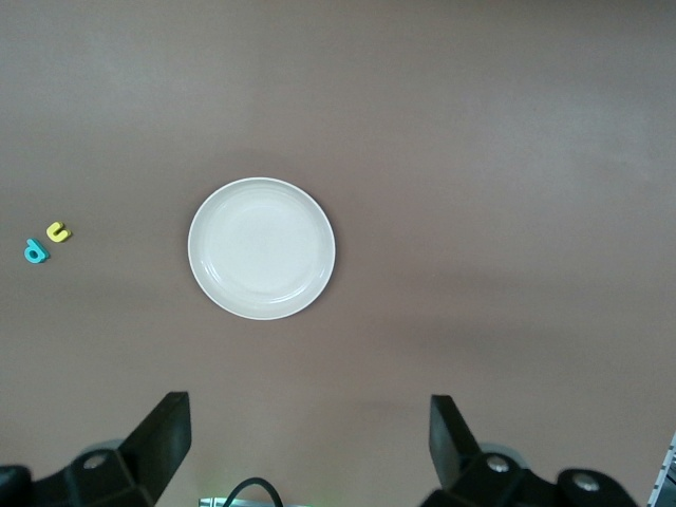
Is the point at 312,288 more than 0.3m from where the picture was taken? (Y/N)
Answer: Y.
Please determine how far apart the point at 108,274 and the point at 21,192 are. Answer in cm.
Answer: They're about 15.4cm apart.
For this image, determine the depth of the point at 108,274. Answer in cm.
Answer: That's 58.2cm.
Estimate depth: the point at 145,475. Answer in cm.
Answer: That's 11.6cm.
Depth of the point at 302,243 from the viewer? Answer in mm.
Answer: 577mm from the camera.
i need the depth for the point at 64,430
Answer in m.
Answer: Roughly 0.634m from the viewpoint.
